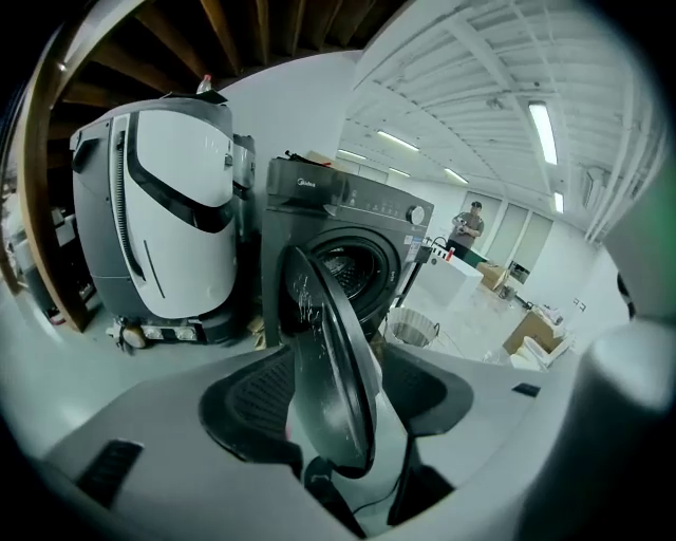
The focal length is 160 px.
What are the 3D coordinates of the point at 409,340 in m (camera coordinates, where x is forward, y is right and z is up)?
(1.342, 0.662, -0.660)

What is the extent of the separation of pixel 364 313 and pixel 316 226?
20.47 inches

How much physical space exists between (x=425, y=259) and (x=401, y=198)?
1017mm

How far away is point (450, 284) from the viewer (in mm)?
2299

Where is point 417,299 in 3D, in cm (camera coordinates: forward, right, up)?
(241.4, 129.4, -48.5)

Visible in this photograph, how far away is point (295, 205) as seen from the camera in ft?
1.41

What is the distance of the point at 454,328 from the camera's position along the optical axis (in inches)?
76.49

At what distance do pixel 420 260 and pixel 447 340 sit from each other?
48.81 inches

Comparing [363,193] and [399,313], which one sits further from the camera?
[399,313]

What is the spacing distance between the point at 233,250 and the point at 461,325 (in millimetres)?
2895

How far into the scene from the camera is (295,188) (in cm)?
40.4

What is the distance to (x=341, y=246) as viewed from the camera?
21.75 inches

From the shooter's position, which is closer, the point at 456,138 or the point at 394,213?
the point at 394,213

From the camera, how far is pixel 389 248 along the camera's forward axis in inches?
24.31

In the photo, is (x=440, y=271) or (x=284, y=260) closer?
(x=284, y=260)

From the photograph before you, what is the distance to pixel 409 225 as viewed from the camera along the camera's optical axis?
0.58 m

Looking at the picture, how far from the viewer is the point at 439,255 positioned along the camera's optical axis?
2.52 metres

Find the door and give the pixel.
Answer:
(329, 358)
